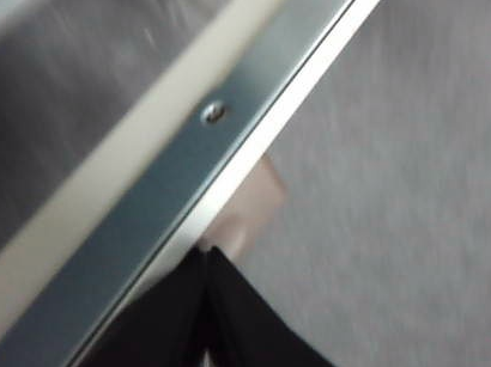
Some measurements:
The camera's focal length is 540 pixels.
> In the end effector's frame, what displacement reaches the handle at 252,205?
10 millimetres right, then 11 millimetres up, then 6 millimetres forward
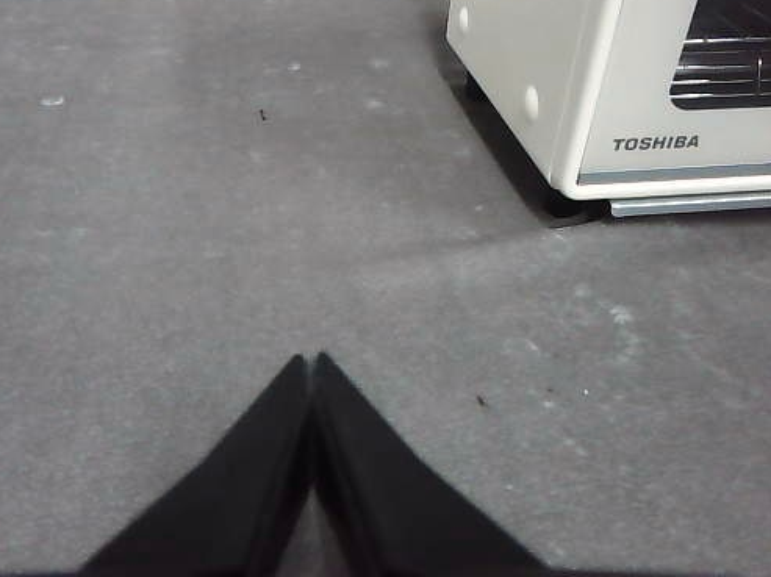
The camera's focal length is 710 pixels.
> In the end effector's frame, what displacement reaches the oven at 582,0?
114 millimetres right, then 45 millimetres up, then 210 millimetres forward
